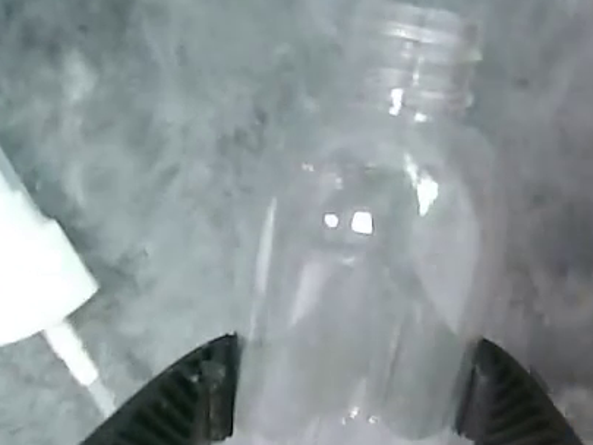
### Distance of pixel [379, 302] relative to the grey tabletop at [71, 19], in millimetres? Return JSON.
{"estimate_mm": 86}

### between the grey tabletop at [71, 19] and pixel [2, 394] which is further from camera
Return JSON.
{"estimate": "pixel [2, 394]"}

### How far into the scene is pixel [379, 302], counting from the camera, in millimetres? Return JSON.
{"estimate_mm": 136}

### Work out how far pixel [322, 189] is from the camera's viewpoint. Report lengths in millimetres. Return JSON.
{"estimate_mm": 136}

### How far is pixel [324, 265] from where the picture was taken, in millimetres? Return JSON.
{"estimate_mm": 137}

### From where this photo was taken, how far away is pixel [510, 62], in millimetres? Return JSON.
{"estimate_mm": 147}

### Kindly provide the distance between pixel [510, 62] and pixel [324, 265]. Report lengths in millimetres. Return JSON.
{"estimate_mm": 61}

